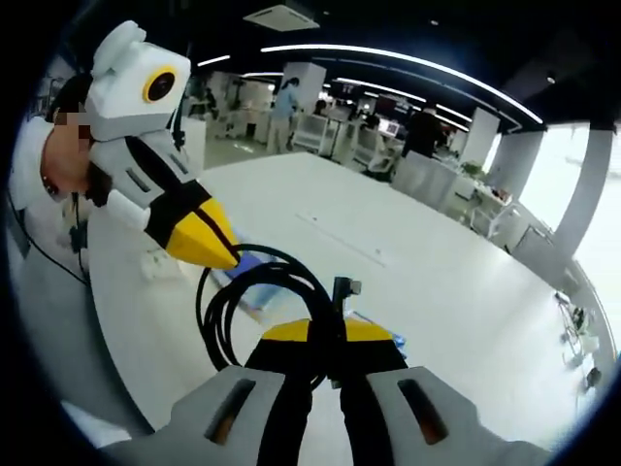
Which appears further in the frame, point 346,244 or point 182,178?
point 346,244

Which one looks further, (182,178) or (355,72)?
(355,72)

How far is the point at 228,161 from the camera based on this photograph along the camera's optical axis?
289.6 cm

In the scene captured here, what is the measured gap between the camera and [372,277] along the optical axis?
1.454ft

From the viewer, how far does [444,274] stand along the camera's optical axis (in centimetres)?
50.2

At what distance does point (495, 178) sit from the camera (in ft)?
12.634

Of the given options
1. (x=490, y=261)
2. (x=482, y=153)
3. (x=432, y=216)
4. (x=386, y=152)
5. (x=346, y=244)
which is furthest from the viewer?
(x=482, y=153)

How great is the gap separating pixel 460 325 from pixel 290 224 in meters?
0.501

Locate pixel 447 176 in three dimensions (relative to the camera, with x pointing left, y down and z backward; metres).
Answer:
(-0.949, -0.382, -1.302)

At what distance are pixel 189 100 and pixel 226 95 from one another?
104.1cm

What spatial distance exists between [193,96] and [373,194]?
5.523 metres

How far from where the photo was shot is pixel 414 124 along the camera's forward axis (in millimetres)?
2229

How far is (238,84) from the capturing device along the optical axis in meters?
4.186

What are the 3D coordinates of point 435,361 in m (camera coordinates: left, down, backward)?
(-0.211, 0.250, -0.277)

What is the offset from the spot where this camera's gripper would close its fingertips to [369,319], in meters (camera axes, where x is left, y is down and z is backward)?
(-0.077, 0.116, -0.217)

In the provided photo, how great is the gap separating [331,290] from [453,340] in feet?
0.959

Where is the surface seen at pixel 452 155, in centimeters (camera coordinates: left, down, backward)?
(-356.1, -193.4, -451.8)

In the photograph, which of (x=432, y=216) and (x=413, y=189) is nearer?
(x=432, y=216)

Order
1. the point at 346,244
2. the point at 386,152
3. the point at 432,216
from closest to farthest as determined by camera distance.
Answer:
the point at 346,244, the point at 432,216, the point at 386,152

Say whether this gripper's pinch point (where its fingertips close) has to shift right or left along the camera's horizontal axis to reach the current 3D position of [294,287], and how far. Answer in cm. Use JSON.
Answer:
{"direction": "left", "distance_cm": 2.9}

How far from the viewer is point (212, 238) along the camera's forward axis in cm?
11.6

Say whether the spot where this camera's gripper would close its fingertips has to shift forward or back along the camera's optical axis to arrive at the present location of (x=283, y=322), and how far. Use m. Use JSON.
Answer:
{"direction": "forward", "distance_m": 0.180}

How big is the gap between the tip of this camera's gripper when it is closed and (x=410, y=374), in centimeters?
8.0

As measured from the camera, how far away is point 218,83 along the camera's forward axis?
12.924ft

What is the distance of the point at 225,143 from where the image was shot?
147.84 inches

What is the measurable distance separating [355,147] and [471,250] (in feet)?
8.318

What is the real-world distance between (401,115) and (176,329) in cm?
363.6
